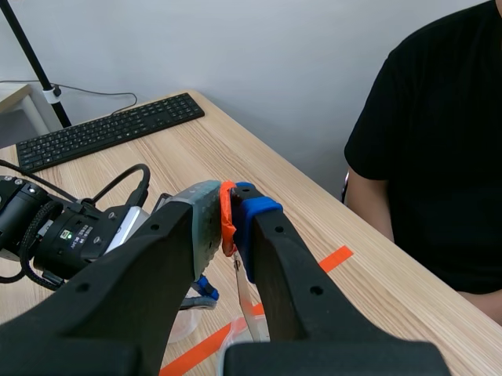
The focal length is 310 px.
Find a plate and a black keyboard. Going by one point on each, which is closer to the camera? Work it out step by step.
Plate: pixel (238, 334), depth ≈ 38.5 cm
Black keyboard: pixel (109, 129), depth ≈ 71.8 cm
Compare the depths: 38.5 < 71.8
Closer: plate
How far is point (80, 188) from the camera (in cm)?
59.4
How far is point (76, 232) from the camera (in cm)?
25.6
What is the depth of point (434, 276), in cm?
43.4
